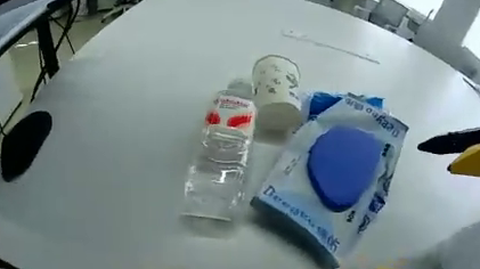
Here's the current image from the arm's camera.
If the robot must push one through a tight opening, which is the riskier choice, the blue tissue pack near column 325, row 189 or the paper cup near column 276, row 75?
The blue tissue pack
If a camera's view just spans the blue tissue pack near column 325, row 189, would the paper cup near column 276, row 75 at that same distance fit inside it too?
Yes
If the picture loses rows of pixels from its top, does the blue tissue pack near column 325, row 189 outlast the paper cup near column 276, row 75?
Yes
